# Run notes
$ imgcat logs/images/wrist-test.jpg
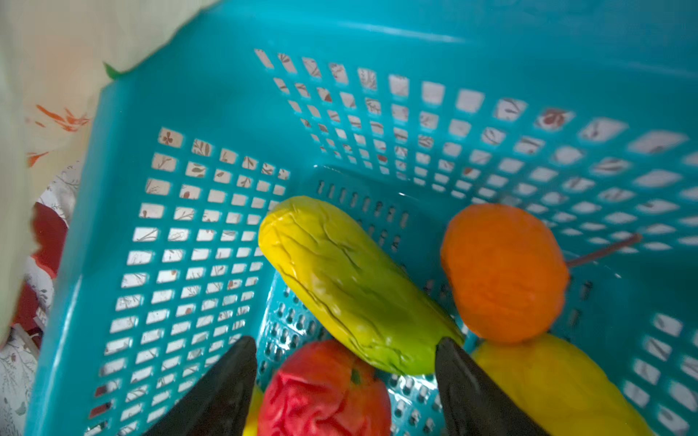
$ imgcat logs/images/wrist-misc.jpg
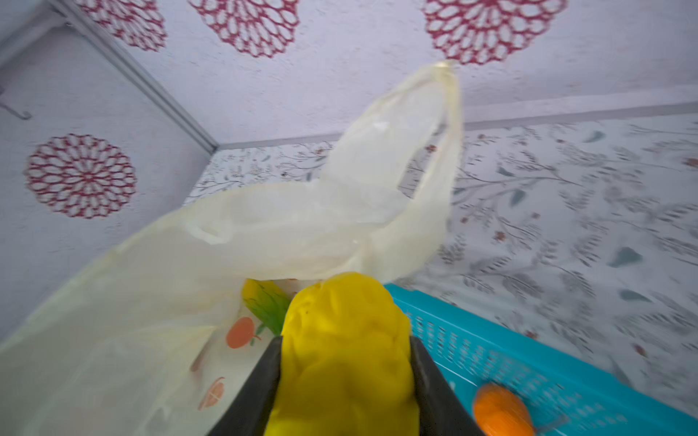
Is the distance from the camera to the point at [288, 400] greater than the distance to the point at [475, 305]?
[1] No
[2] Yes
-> [1]
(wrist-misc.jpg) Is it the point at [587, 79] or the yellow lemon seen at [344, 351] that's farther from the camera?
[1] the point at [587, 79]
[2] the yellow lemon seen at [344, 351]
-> [1]
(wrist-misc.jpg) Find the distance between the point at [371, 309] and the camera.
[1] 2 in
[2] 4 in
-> [2]
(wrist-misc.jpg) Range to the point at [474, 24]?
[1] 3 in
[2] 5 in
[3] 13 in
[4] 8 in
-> [3]
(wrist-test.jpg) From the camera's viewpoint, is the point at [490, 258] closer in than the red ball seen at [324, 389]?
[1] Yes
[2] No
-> [1]
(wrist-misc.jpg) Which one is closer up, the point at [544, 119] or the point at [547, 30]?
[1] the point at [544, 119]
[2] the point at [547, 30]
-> [2]
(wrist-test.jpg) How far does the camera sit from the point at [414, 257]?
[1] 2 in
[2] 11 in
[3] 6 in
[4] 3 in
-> [3]
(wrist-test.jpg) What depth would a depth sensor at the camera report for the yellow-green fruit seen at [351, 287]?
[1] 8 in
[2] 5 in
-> [2]
